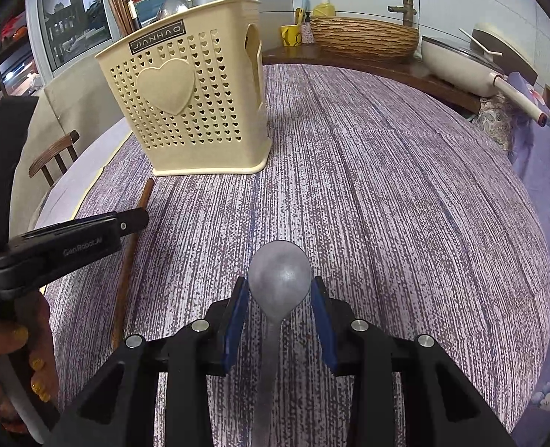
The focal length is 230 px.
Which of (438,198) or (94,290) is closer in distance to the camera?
(94,290)

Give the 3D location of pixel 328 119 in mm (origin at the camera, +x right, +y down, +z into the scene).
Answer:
(68, -134, 266)

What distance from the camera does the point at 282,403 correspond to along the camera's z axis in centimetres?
9.5

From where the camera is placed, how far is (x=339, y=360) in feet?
0.200

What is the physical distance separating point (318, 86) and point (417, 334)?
40.1 centimetres

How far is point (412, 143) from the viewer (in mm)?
224

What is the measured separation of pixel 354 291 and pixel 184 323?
110 millimetres

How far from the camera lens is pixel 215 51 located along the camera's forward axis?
0.119 m

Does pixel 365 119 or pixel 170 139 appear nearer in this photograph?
pixel 170 139

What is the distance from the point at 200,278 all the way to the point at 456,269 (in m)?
0.187

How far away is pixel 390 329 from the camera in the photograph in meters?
0.112

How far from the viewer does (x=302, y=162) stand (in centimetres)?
21.3

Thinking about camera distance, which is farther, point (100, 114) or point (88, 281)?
point (100, 114)

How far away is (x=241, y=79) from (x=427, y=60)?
0.656 m

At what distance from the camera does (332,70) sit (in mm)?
429

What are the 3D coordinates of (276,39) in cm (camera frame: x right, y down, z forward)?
(0.0, -79.7, 74.8)

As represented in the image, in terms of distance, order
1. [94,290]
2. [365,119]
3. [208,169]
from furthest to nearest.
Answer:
[365,119]
[208,169]
[94,290]

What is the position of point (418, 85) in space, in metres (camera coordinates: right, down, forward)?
(0.386, -0.377, 0.439)

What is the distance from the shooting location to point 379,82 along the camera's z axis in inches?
14.57

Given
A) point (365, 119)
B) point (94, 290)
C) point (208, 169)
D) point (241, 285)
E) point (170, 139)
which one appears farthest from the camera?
point (365, 119)

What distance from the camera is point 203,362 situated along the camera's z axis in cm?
6.1

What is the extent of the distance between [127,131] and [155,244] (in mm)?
316

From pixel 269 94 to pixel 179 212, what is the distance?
0.879ft
